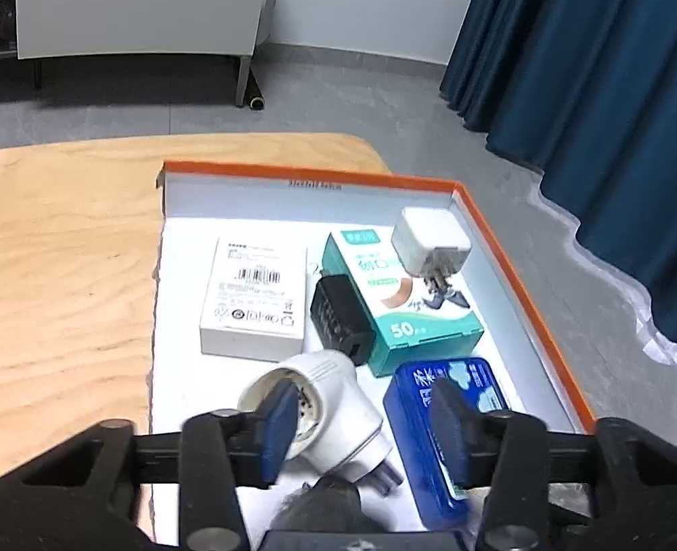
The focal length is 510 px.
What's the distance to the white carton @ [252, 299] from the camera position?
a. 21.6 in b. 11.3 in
b

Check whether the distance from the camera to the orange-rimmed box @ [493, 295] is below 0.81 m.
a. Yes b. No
a

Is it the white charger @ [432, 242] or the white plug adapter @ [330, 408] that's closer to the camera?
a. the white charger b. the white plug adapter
b

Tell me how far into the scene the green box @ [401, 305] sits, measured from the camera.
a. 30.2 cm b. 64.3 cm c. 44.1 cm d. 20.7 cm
a

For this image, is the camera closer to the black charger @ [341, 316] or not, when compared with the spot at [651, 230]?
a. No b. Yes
b

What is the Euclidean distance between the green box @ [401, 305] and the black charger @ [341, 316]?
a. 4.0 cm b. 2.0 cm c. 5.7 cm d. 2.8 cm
a

